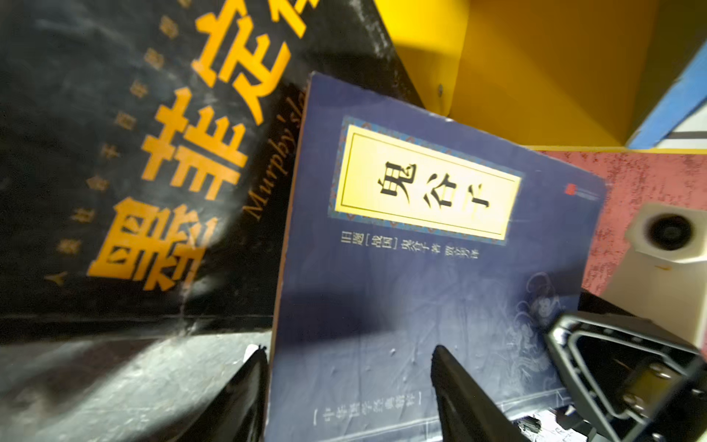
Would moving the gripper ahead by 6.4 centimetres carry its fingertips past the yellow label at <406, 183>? yes
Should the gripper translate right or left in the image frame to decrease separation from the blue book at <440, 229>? right
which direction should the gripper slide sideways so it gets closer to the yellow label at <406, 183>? right
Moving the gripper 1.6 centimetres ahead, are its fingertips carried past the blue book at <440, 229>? no
